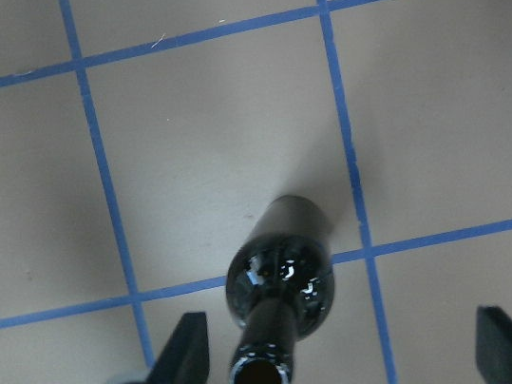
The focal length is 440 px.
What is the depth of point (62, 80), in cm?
42.6
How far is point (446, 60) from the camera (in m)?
0.415
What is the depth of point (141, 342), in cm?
45.0
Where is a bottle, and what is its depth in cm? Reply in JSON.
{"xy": [279, 283], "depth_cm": 26.1}
